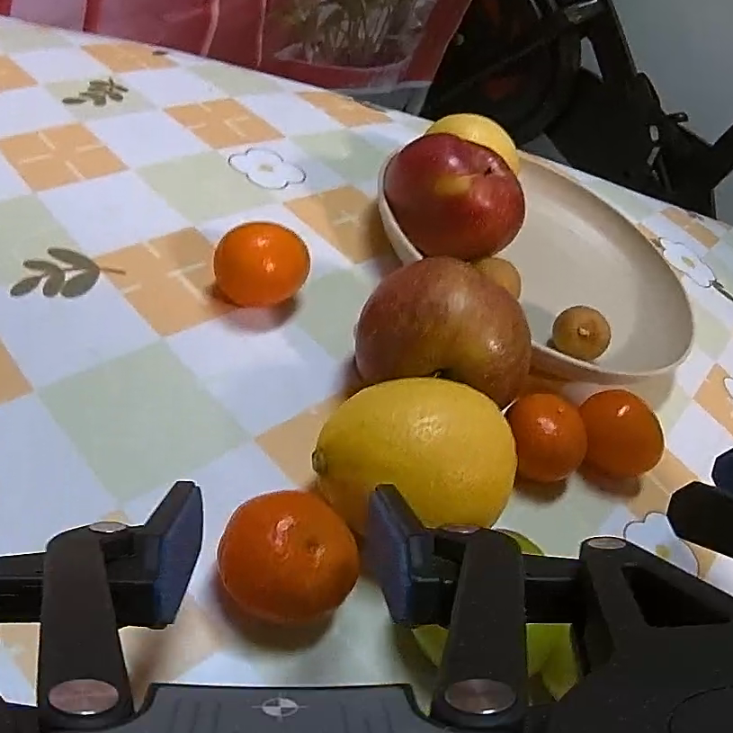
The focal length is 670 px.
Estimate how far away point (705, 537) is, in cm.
17.9
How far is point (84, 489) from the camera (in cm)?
20.9
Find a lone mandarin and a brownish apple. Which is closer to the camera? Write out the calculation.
Lone mandarin: at (262, 263), depth ≈ 26.9 cm
Brownish apple: at (442, 322), depth ≈ 23.3 cm
Comparison: 23.3 < 26.9
Answer: brownish apple
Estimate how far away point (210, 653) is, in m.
0.18
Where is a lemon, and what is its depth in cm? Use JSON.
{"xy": [417, 448], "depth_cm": 19.3}
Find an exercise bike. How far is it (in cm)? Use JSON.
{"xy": [601, 17], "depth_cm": 112.1}
